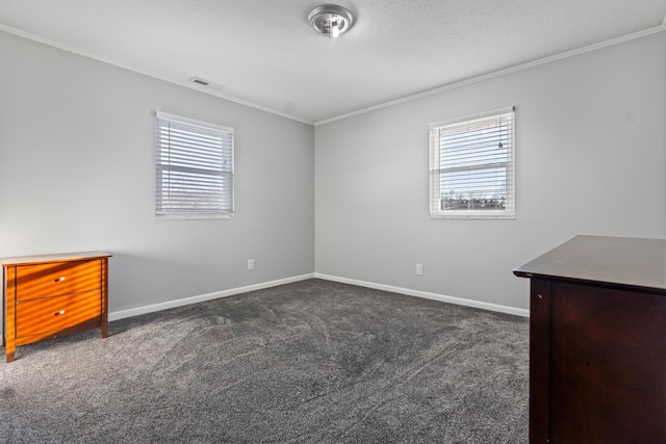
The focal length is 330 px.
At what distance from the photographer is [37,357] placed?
223 cm

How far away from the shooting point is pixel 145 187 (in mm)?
3217

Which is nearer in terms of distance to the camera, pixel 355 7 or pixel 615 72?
pixel 355 7

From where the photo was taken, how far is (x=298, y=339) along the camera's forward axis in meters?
2.57

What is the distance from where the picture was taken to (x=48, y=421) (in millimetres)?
1545

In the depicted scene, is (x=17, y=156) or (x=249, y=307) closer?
(x=17, y=156)

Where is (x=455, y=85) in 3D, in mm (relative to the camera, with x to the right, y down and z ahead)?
(1305, -1455, 3527)

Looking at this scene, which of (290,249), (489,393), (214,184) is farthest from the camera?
(290,249)

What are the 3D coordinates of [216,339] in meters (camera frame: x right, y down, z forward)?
(-0.90, 0.91, 2.57)

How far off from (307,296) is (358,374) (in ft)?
6.20

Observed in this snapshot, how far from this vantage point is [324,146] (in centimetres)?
485

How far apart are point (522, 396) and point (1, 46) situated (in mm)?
4193

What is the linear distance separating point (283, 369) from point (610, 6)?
3.22 meters

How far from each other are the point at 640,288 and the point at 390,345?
189 cm

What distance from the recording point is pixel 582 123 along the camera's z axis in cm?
280

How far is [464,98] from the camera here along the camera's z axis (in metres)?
3.49

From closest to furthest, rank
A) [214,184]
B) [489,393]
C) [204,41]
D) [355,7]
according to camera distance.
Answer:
1. [489,393]
2. [355,7]
3. [204,41]
4. [214,184]

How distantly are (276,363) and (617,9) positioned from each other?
3319 mm

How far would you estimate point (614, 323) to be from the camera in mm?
771

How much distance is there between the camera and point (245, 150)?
13.3ft

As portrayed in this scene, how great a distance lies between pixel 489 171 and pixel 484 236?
26.2 inches

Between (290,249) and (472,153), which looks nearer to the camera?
(472,153)

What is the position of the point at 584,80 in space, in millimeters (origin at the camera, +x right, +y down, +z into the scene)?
(2120, -1194, 2787)
